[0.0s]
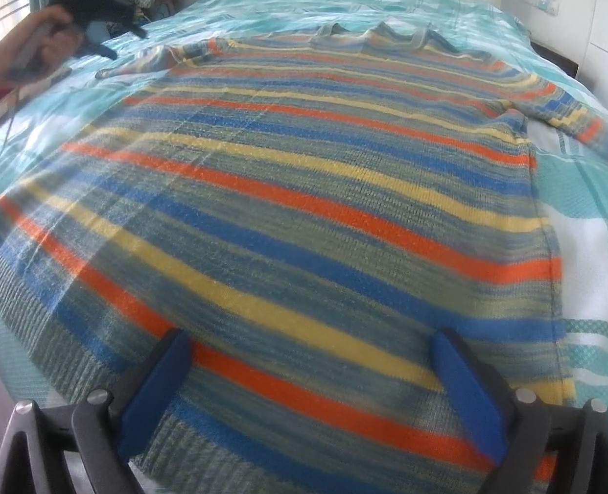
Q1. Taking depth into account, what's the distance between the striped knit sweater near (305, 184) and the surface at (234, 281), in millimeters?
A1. about 56 millimetres

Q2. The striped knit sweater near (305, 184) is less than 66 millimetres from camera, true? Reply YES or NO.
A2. NO

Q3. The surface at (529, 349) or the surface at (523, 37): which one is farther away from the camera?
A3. the surface at (523, 37)

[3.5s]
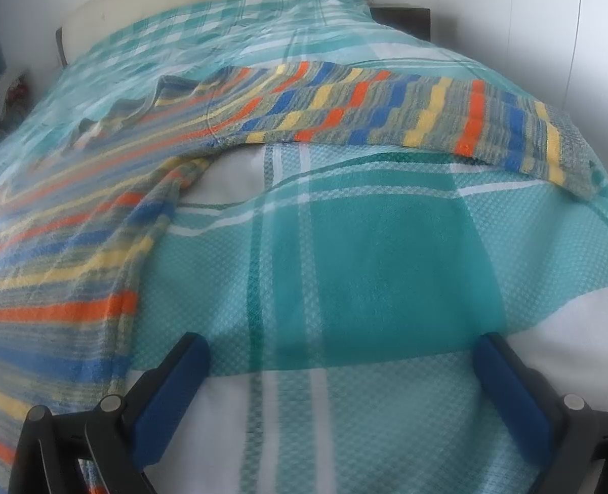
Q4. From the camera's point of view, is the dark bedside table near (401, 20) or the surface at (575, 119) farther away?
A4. the dark bedside table near (401, 20)

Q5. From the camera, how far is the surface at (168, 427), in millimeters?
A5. about 69 millimetres

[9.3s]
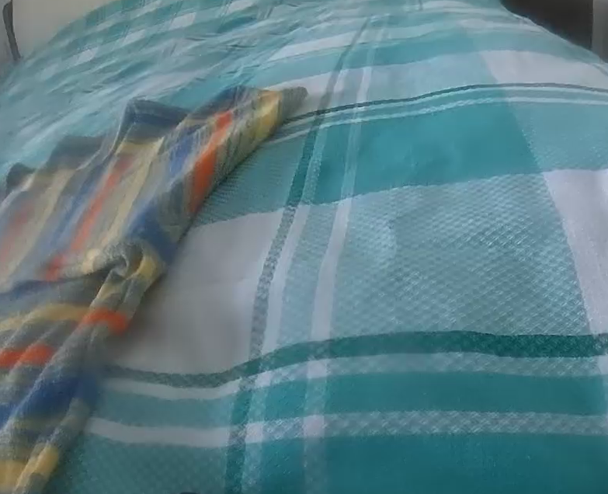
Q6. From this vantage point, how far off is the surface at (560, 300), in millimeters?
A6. about 110 millimetres

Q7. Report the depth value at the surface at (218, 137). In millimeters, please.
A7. about 243 millimetres

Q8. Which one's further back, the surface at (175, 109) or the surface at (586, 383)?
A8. the surface at (175, 109)

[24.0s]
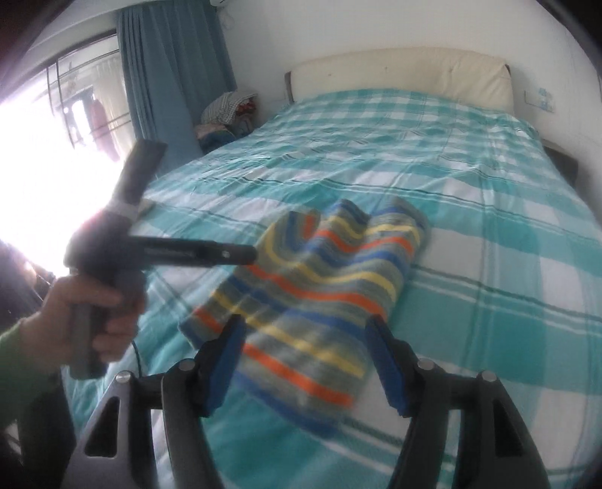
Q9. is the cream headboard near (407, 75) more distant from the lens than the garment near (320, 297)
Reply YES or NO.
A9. YES

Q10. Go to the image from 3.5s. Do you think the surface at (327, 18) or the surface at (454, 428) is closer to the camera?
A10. the surface at (454, 428)

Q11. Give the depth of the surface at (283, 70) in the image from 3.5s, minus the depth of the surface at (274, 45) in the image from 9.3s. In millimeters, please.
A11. -239 millimetres

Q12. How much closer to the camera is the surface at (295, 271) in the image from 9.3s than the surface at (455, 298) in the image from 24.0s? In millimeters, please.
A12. 27 millimetres

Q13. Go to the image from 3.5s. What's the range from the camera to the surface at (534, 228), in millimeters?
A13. about 104 millimetres

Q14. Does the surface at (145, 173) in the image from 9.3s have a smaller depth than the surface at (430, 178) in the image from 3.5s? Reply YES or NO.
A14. NO

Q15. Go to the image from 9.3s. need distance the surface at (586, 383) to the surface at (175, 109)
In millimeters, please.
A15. about 313 millimetres

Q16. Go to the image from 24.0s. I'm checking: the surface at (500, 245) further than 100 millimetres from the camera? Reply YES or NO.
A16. YES

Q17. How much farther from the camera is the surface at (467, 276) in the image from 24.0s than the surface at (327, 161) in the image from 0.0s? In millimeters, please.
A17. 43 millimetres

